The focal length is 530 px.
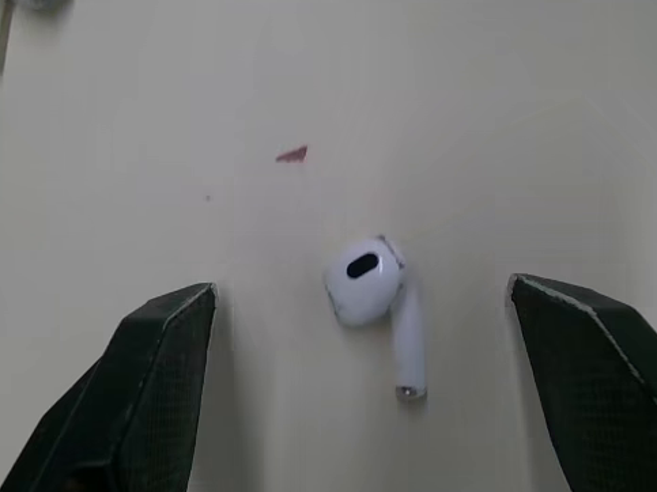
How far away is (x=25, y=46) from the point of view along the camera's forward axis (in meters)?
0.12

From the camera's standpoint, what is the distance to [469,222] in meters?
0.11

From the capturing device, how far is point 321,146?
4.36 inches

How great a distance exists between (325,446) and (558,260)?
5.8 centimetres

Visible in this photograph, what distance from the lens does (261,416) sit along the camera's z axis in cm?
10.2

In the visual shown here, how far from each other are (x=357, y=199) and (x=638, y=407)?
62 millimetres

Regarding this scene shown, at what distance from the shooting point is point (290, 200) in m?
0.11

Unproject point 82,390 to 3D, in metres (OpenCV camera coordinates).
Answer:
(-0.031, 0.018, 0.067)

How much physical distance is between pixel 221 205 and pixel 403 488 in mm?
65

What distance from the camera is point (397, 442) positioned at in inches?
3.96

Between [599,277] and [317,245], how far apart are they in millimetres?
56

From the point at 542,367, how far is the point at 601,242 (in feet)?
0.10

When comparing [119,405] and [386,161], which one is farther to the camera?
[386,161]

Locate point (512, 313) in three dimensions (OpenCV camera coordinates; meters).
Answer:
(0.036, 0.013, 0.104)

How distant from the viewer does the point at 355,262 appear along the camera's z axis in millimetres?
98

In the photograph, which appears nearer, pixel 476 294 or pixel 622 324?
pixel 622 324

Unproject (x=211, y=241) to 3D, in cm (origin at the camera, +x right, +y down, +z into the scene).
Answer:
(-2.4, -0.1, 10.8)

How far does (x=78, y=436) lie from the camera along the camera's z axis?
6.2 cm

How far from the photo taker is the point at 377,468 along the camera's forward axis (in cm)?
10.0

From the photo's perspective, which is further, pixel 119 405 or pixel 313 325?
pixel 313 325
